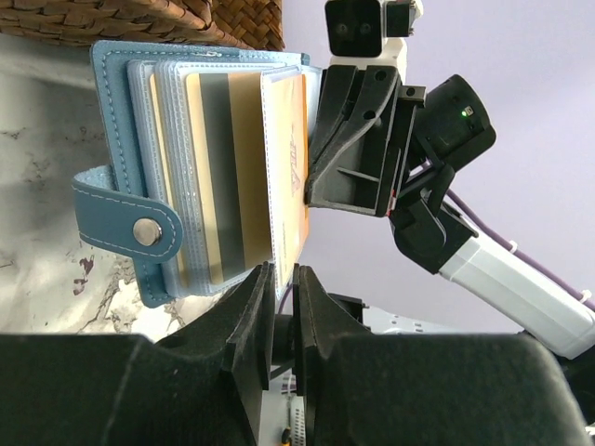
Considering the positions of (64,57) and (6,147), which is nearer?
(6,147)

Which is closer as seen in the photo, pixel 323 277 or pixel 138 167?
pixel 138 167

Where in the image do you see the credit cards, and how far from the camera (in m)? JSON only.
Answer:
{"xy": [284, 158], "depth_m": 0.145}

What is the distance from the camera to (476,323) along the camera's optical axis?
737 millimetres

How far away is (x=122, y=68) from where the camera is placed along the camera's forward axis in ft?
0.390

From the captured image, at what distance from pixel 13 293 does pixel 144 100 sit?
98mm

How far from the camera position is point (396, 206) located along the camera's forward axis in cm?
32.9

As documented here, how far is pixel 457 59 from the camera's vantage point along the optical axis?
63.3 centimetres

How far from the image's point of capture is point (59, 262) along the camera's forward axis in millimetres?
168

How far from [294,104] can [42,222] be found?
0.400ft

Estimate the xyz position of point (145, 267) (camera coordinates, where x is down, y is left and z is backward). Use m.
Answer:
(0.016, 0.062, -0.146)

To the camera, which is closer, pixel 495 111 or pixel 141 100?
pixel 141 100

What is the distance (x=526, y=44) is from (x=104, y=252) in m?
0.717

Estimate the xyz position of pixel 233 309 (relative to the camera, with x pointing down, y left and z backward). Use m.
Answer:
(0.022, 0.018, -0.096)

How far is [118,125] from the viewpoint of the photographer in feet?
0.404

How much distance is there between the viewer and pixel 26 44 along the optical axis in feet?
0.486

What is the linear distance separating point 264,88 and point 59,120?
11.0 cm

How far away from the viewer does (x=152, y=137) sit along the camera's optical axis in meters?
0.127
